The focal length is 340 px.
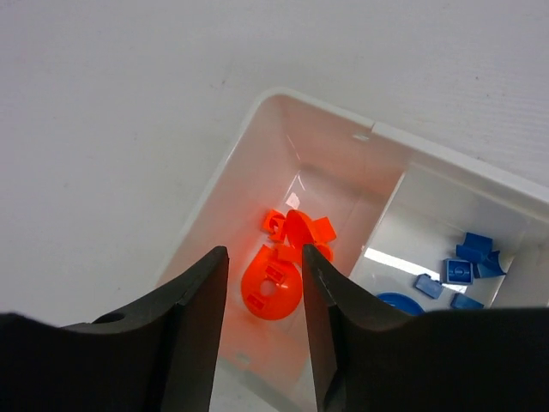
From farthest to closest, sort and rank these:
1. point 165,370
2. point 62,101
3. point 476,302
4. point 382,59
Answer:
point 62,101
point 382,59
point 476,302
point 165,370

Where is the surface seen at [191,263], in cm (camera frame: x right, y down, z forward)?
(-4.8, 3.1, 19.4)

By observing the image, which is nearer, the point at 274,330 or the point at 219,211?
the point at 219,211

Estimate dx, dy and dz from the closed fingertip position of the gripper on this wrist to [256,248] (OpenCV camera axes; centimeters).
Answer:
(-1.0, 1.1, 10.9)

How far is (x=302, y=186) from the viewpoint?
26.4cm

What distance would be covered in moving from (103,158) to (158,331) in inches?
11.64

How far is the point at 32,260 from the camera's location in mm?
307

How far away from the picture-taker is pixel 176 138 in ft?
0.988

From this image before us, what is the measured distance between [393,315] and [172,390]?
0.161 ft

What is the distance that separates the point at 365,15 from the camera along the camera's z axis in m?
0.287

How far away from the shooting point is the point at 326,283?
0.319ft

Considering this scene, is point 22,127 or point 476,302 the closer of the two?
point 476,302

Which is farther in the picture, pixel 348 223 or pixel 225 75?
pixel 225 75

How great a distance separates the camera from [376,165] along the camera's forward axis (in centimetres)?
19.9

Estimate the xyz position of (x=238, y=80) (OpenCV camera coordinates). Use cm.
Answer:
(-3.4, -11.4, 30.0)

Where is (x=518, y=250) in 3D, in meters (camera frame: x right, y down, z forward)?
(0.146, 0.025, 0.202)

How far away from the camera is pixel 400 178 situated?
0.609 ft

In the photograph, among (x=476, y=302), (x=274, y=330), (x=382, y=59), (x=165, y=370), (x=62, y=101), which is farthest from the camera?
(x=62, y=101)

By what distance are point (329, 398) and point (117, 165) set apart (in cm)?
29.4

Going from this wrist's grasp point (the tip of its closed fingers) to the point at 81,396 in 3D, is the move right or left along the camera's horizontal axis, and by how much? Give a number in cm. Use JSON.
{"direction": "left", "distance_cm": 2.0}

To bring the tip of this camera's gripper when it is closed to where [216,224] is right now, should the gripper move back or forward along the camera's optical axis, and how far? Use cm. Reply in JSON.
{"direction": "forward", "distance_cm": 5.1}

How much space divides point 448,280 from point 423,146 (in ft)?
0.341

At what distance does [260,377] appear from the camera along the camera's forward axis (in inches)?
6.18

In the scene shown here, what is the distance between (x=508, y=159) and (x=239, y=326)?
22.2cm

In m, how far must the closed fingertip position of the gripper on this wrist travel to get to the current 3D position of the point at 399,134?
0.087

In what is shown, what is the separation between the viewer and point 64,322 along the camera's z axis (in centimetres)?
28.6

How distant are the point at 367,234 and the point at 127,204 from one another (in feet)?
0.673
